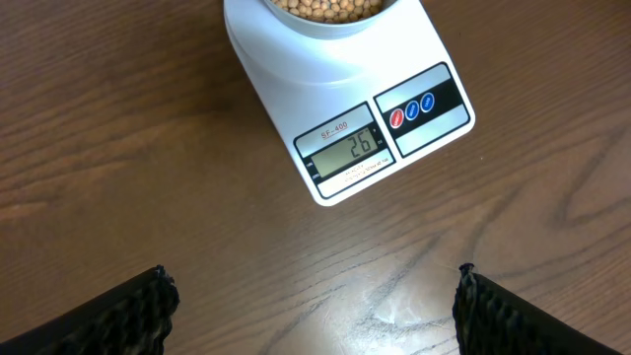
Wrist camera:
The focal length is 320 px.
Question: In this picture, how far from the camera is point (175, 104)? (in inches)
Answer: about 10.6 in

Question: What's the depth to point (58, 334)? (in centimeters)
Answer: about 6.0 cm

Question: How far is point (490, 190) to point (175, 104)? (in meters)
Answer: about 0.283 m

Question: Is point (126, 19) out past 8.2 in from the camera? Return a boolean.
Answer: true

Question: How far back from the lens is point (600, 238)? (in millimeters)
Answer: about 284 mm

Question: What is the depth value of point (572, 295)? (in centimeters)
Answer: about 28.2 cm

